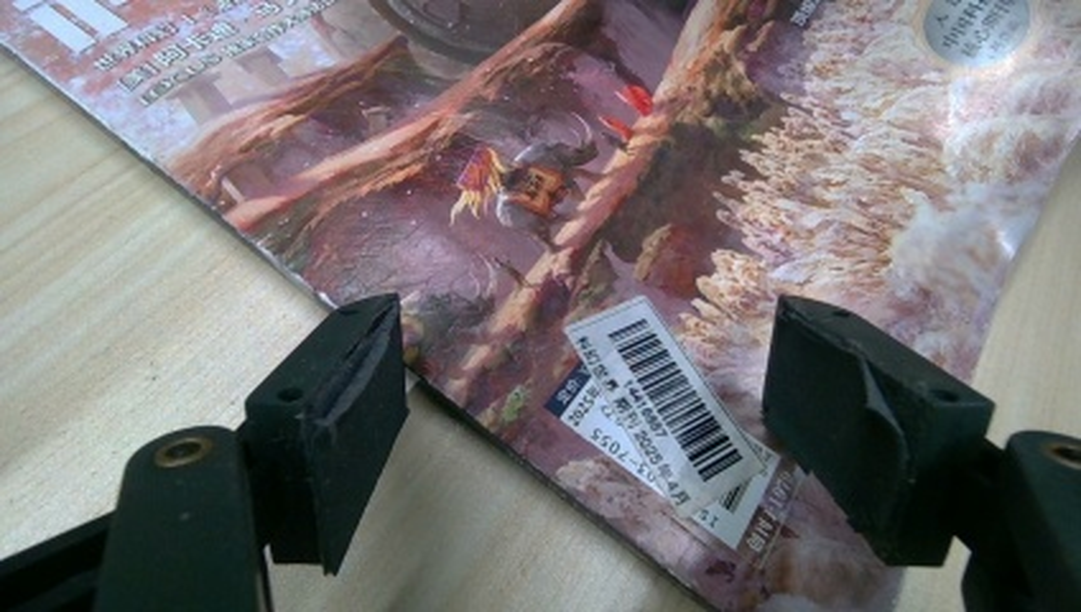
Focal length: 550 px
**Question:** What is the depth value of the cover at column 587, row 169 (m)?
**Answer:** 0.151 metres

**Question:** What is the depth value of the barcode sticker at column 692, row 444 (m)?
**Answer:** 0.118 metres

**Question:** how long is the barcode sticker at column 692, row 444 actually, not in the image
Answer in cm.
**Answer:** 4.7 centimetres

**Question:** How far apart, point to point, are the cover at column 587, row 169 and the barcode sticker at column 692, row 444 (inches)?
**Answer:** 3.0 inches

